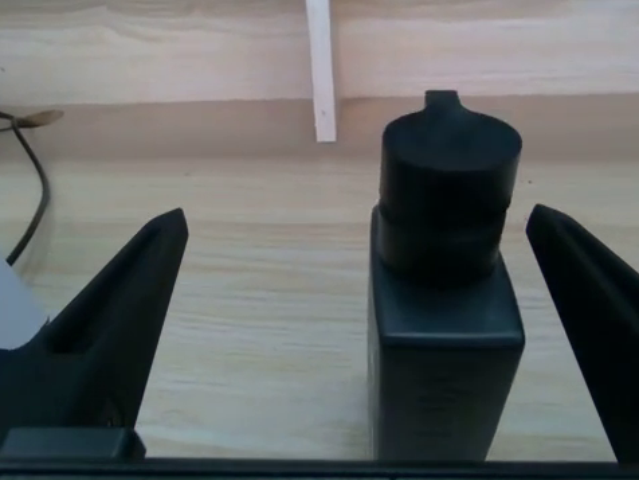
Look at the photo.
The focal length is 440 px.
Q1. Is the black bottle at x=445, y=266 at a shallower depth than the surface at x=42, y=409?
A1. No.

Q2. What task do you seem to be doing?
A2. Probably grasping a black bottle

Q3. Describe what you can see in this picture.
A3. A black, square-sided bottle with a round black cap stands on a pale wood-grain surface between two dark gripper fingers, with a thin white strip behind it and a dark cable at the left.

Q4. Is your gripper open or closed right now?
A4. It is open

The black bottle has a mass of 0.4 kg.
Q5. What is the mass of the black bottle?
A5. The black bottle has a mass of 0.4 kg.

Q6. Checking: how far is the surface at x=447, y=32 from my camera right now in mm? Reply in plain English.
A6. 408 mm.

